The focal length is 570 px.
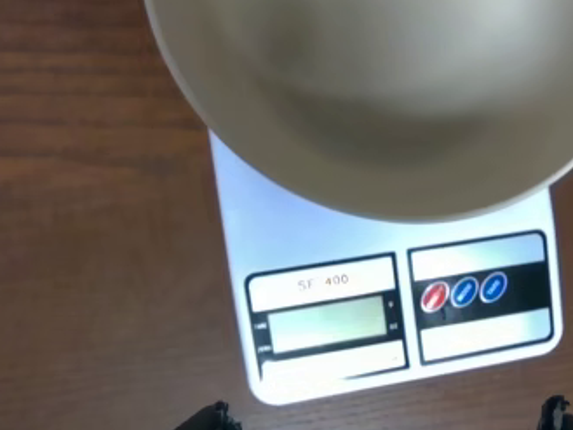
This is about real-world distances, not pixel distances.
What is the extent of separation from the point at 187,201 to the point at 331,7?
109 mm

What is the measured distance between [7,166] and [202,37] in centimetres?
12.5

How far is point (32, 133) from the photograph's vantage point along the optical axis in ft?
0.93

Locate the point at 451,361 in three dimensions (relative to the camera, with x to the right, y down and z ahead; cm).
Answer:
(7.8, 6.9, 25.6)

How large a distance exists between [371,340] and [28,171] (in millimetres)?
173

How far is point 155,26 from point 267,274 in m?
0.12

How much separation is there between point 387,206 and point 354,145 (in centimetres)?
5.9

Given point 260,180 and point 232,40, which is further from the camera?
point 260,180

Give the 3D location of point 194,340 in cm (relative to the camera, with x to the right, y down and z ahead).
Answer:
(-4.2, 5.9, 27.4)

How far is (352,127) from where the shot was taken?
0.24 meters

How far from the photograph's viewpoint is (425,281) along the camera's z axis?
0.25 m

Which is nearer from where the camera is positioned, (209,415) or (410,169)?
(209,415)

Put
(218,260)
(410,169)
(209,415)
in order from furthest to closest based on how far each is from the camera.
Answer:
(218,260), (410,169), (209,415)

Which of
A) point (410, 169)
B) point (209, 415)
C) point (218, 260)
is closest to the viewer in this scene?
point (209, 415)

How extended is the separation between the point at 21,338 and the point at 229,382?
0.305 ft

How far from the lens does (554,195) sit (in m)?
0.27

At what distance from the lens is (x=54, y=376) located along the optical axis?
274 millimetres

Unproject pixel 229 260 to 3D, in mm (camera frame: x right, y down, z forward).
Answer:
(-24, 20, 256)

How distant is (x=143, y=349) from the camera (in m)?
0.27

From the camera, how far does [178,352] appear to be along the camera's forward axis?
273mm

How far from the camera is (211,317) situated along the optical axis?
27.4 centimetres

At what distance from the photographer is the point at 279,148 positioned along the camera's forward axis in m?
0.20
